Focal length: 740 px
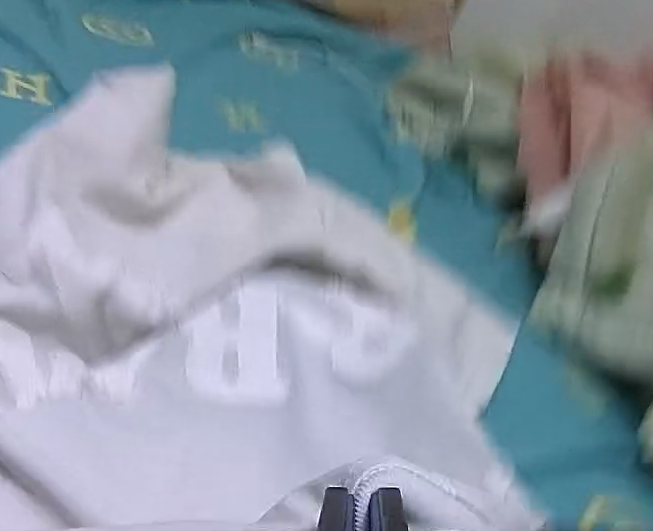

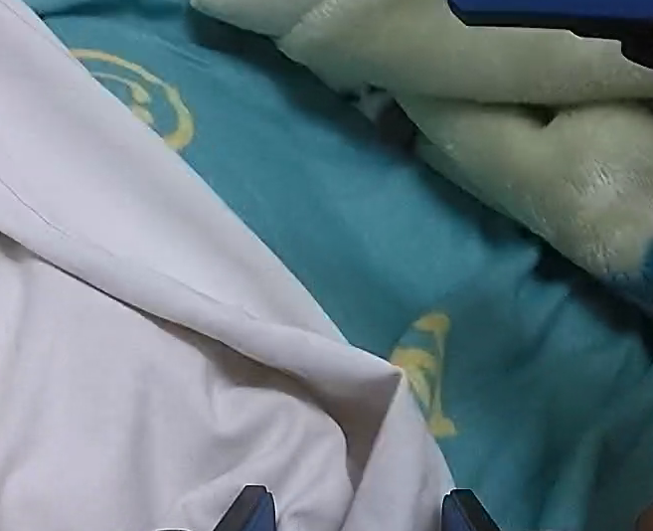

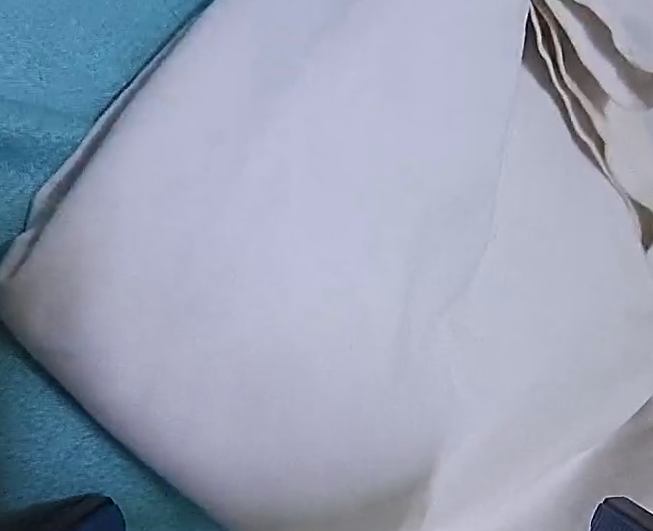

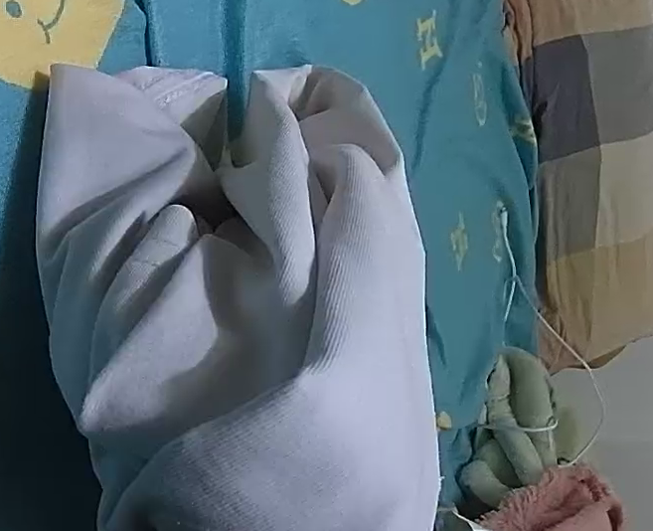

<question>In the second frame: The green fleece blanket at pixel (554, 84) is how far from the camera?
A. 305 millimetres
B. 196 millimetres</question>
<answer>A. 305 millimetres</answer>
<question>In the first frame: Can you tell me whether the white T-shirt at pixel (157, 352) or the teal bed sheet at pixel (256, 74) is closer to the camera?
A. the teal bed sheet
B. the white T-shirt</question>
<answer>B. the white T-shirt</answer>
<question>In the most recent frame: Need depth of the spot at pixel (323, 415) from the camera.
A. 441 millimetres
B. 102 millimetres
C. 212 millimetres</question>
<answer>B. 102 millimetres</answer>
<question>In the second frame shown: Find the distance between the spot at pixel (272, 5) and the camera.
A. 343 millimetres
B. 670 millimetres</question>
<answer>A. 343 millimetres</answer>
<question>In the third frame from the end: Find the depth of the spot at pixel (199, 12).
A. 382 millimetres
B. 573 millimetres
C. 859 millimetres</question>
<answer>A. 382 millimetres</answer>
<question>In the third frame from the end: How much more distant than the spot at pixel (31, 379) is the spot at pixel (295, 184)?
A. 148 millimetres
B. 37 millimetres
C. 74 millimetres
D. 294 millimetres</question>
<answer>A. 148 millimetres</answer>
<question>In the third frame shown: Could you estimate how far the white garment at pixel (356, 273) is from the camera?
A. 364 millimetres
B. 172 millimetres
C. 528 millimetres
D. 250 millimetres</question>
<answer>B. 172 millimetres</answer>
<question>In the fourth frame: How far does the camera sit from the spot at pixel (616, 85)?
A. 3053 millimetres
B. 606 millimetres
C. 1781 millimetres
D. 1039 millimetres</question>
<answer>D. 1039 millimetres</answer>
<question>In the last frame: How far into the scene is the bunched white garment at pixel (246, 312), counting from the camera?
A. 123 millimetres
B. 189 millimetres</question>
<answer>A. 123 millimetres</answer>
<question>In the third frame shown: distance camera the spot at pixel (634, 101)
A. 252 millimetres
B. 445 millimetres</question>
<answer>A. 252 millimetres</answer>
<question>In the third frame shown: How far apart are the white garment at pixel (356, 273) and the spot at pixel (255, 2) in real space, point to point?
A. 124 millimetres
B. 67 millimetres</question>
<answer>B. 67 millimetres</answer>
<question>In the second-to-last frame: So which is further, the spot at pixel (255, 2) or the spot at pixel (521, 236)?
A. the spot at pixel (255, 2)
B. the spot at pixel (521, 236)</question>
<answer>B. the spot at pixel (521, 236)</answer>
